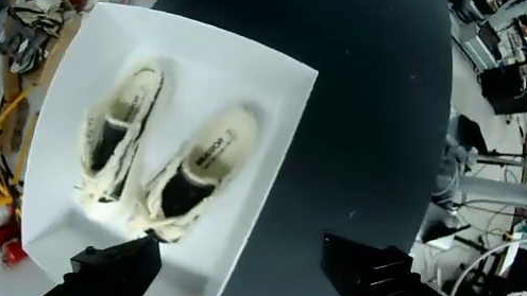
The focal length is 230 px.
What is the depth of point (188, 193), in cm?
26.8
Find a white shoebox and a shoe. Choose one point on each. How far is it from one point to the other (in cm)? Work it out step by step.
White shoebox: at (216, 69), depth: about 32.7 cm
Shoe: at (208, 160), depth: about 31.8 cm
Difference in the image plane: about 14.1 cm
Depth difference = 32.7 - 31.8 = 0.9 cm
Straight-line distance = sqrt(difference in the image plane^2 + depth difference^2) = sqrt(14.1^2 + 0.9^2) = 14.1 cm
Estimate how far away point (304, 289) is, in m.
0.358
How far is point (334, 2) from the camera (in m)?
0.340
